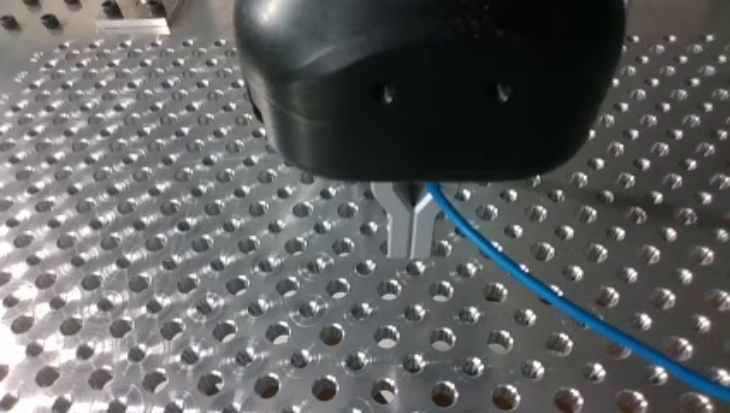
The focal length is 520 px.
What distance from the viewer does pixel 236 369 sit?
18.6cm

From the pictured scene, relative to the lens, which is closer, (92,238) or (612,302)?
(612,302)

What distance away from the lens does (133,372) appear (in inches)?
7.37

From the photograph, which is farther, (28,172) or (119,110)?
(119,110)

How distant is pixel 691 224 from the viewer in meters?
0.214

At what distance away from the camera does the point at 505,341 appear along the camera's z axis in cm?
18.9

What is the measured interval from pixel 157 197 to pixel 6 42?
0.194 meters

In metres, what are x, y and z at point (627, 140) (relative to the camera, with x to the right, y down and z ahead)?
(0.121, -0.039, 0.247)

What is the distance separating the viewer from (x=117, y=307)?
205 millimetres

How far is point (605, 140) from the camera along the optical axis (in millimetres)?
248

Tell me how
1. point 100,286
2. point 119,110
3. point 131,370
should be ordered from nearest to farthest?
point 131,370
point 100,286
point 119,110

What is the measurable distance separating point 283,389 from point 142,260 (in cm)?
8.7

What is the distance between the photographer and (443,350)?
0.616 ft

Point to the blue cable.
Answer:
(532, 279)

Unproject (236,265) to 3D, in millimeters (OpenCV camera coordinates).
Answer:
(-55, 18, 214)

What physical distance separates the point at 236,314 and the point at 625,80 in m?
0.227

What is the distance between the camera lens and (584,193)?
0.228 meters

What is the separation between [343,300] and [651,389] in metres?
0.110
